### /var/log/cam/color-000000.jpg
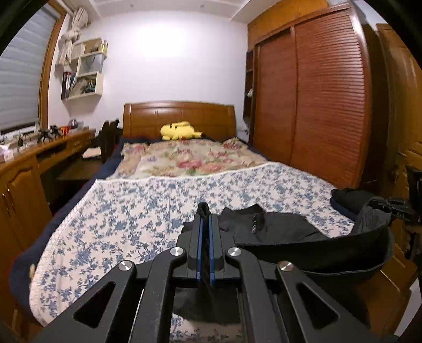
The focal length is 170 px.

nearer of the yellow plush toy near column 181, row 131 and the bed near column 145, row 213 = bed
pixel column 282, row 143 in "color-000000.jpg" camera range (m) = 1.4
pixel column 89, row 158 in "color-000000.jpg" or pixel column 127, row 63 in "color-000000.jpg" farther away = pixel column 127, row 63 in "color-000000.jpg"
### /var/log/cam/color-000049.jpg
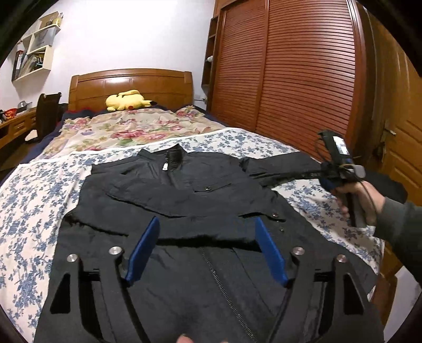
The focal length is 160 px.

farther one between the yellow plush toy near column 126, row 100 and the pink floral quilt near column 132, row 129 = yellow plush toy
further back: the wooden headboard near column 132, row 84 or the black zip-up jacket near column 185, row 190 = wooden headboard
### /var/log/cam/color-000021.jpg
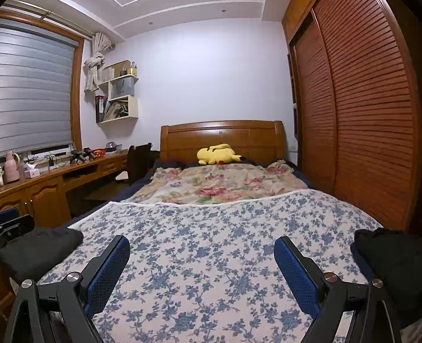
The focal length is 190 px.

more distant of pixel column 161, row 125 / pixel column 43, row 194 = pixel column 161, row 125
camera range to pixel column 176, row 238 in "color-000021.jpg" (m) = 0.5
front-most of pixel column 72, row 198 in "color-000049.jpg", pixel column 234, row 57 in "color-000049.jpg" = pixel column 72, row 198 in "color-000049.jpg"
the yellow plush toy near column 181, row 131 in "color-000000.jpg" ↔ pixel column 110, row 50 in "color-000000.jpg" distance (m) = 1.5
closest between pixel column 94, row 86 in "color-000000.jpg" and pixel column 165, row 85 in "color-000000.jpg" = pixel column 94, row 86 in "color-000000.jpg"
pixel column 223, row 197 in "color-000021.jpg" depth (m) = 0.9
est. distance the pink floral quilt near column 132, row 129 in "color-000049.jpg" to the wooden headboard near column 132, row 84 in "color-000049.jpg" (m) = 0.8
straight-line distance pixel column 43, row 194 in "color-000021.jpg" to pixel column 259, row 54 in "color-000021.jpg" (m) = 2.5
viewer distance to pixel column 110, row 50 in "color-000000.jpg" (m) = 1.4
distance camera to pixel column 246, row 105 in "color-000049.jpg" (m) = 1.1
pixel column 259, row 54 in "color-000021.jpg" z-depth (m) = 1.9
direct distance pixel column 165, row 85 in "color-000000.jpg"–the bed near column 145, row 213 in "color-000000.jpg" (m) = 1.8
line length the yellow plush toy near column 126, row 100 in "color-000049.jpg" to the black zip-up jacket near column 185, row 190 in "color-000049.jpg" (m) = 1.3
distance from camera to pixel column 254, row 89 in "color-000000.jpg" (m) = 1.7
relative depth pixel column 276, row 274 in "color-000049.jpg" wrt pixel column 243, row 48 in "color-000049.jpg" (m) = -0.9
